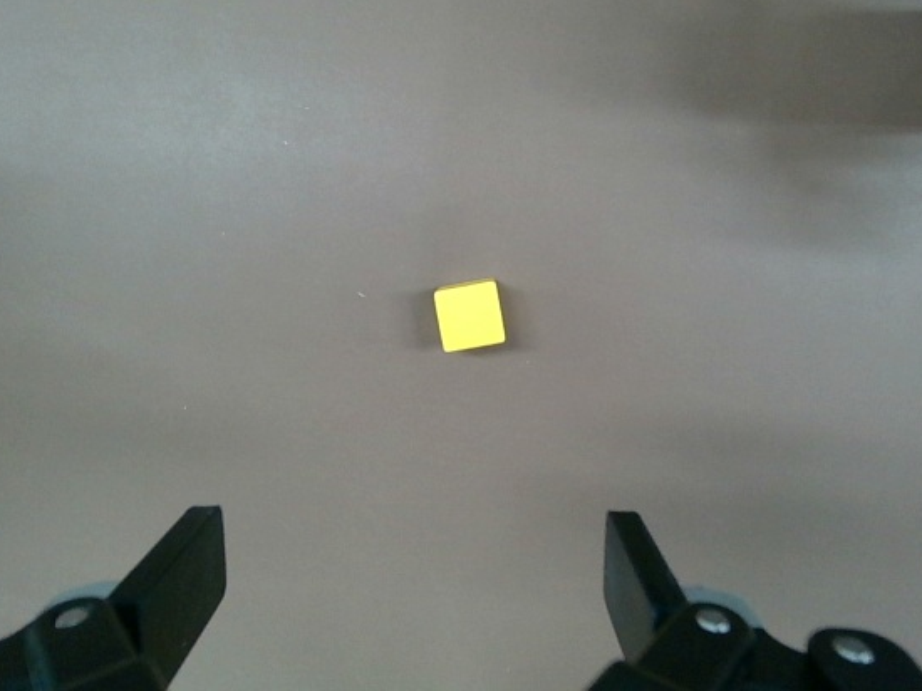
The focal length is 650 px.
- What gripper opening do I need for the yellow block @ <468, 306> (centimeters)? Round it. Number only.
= 5
